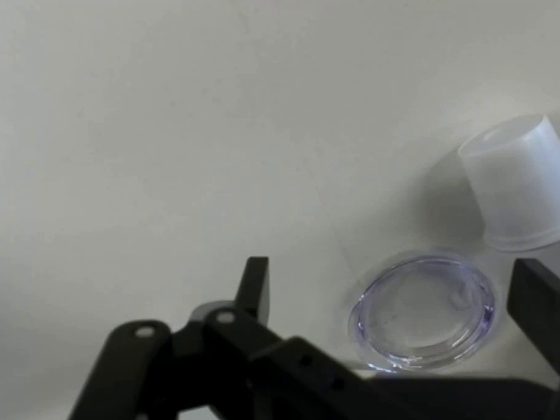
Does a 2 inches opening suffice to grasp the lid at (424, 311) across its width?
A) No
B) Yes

A

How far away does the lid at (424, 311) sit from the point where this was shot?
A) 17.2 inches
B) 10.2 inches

B

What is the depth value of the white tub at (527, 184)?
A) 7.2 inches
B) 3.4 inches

A

